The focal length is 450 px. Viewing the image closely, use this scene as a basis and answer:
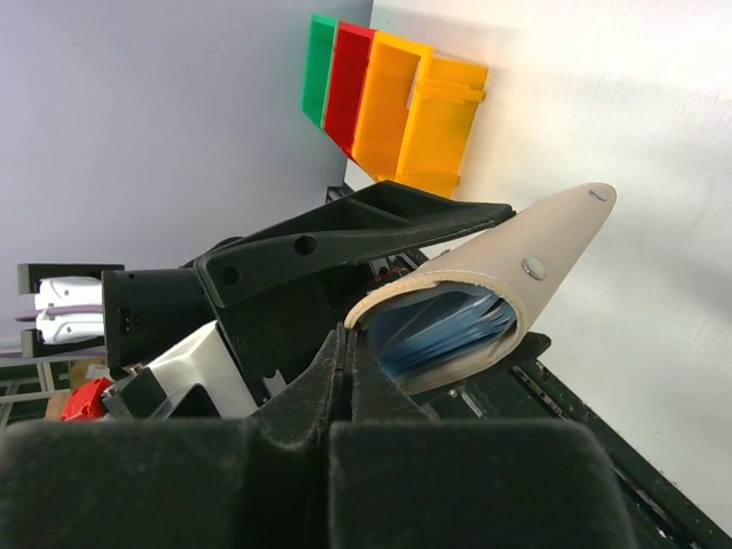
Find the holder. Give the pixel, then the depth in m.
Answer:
(550,240), 0.152 m

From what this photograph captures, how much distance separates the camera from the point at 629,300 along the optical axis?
1.049 feet

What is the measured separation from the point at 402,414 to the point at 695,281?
0.932 feet

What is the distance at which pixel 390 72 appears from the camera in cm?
50.6

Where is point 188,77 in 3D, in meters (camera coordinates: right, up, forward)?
(-0.270, 0.298, 0.664)

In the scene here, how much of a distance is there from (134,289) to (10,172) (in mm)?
562

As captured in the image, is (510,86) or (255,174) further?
(255,174)

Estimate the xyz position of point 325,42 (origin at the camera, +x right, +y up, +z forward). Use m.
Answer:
(-0.067, 0.361, 0.688)

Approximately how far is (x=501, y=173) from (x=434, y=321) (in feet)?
1.075

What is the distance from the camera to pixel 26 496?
3.1 cm

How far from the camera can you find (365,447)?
3.3 centimetres

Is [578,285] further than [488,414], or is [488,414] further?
[488,414]

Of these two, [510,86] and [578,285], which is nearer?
[578,285]

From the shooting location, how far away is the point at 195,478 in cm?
3.1

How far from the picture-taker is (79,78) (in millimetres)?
612

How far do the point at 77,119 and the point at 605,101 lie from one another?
672 millimetres

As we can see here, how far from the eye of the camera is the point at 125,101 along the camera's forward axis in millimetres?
647

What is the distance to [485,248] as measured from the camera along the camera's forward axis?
0.140 metres
